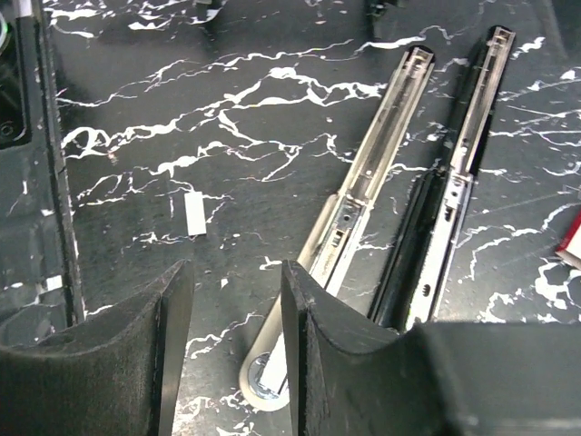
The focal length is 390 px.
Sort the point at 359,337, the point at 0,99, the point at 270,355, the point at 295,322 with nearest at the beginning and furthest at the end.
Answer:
the point at 359,337, the point at 295,322, the point at 270,355, the point at 0,99

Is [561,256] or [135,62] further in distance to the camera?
[135,62]

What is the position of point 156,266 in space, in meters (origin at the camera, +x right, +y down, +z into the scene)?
(-0.094, 0.034, 0.268)

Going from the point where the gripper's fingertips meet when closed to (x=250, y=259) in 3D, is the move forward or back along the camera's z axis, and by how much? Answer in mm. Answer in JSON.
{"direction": "forward", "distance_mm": 129}

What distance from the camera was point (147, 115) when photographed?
0.304 m

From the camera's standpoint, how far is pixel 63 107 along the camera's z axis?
0.300m

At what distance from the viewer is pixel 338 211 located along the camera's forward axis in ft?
0.866

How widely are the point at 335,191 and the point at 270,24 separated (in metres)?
0.163

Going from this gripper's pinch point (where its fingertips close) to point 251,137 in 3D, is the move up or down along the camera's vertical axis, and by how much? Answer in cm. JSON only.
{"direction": "up", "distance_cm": 8.2}

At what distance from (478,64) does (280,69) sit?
0.153m

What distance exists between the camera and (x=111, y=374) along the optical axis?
0.062m

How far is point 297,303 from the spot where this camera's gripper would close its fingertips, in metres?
0.052

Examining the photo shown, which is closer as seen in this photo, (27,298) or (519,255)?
(27,298)

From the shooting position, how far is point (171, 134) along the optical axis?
301mm

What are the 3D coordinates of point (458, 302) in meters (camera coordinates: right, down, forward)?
(0.116, 0.058, 0.282)

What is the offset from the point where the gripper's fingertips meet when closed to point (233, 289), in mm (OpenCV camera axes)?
(-18, 30, 121)

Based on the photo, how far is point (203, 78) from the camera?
0.320m

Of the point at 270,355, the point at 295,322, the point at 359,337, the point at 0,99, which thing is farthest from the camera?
the point at 0,99

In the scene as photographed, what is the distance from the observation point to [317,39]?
1.119 ft

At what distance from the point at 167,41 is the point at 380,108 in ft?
0.615

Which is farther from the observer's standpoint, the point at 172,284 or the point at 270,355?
the point at 270,355

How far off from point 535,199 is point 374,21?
0.197 m

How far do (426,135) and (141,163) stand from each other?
0.733 feet

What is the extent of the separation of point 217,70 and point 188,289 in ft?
0.780

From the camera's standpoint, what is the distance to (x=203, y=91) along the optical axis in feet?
1.036

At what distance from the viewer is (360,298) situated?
276 millimetres

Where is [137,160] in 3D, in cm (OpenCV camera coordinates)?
(-11.7, -4.4, 29.2)
